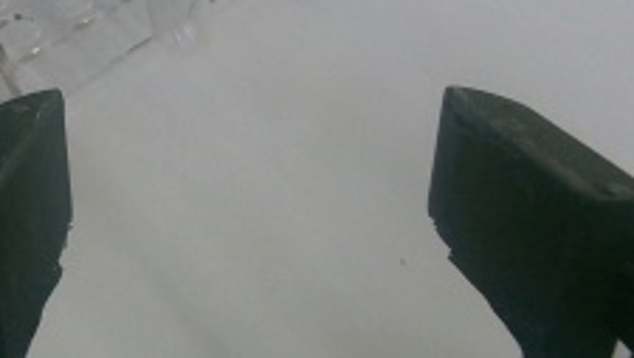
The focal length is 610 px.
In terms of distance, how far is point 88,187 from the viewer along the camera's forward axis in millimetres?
209

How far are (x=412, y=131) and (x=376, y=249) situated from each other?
5.4 cm

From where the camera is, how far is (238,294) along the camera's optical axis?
193 millimetres

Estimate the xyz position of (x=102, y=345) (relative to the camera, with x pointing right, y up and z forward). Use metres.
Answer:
(-0.064, -0.050, 0.179)

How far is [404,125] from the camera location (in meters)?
0.240

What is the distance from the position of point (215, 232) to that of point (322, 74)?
8.5cm

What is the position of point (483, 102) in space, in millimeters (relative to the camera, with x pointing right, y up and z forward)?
(25, 12, 99)

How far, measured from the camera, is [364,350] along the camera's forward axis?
0.188 meters

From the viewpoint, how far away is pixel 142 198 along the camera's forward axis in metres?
0.209

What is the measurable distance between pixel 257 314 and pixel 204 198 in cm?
4.6

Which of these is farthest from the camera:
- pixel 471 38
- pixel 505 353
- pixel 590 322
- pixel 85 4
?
pixel 471 38

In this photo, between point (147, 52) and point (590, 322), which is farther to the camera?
point (147, 52)

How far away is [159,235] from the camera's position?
7.93 inches

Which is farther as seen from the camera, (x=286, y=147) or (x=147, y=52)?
(x=147, y=52)

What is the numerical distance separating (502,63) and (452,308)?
114mm

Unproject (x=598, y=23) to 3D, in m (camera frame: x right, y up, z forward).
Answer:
(0.119, 0.067, 0.283)

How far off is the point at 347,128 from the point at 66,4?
117mm

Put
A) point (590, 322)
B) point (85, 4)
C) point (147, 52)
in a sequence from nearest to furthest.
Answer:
1. point (590, 322)
2. point (85, 4)
3. point (147, 52)

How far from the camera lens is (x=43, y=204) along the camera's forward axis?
0.085m

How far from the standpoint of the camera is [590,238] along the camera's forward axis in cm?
7.9

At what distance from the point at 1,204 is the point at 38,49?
6.27 inches

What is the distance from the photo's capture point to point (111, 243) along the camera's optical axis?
19.8cm

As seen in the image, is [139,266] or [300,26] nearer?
[139,266]
